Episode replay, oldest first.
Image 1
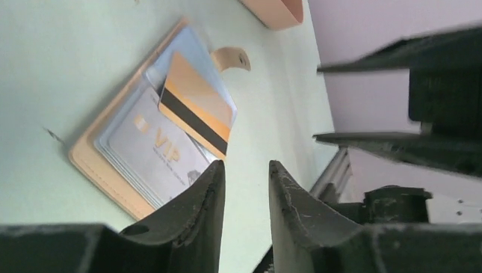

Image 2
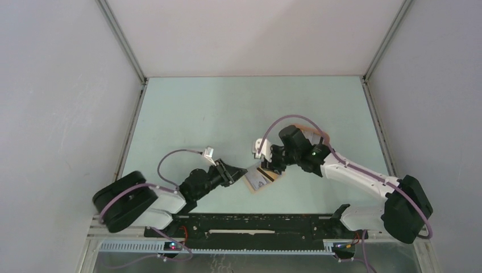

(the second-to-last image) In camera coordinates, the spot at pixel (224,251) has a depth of 28 cm.
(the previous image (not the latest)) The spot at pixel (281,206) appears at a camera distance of 9 cm.
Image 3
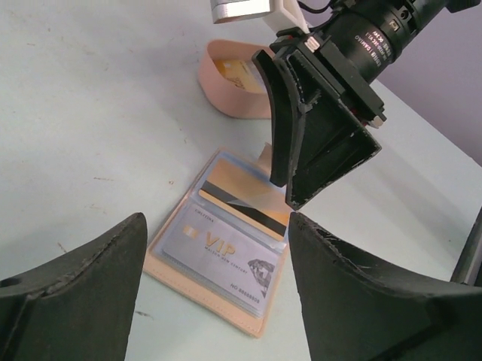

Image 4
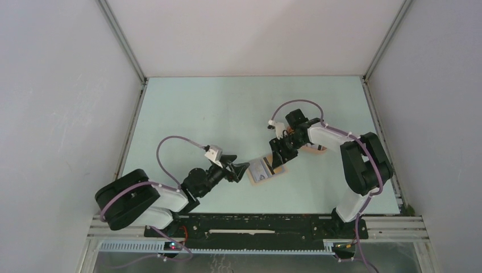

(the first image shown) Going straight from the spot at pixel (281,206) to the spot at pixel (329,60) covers 70 cm.
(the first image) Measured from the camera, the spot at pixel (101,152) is 18 cm away.
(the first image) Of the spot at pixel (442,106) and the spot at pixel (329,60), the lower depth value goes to the spot at pixel (442,106).
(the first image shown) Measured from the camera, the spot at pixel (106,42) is 20 cm away.
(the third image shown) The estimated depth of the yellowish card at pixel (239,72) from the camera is 41 cm.
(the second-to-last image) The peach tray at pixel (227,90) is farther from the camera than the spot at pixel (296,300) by 8 cm.
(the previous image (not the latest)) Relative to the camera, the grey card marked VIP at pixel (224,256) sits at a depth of 25 cm.
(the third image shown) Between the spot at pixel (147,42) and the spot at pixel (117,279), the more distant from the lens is the spot at pixel (147,42).
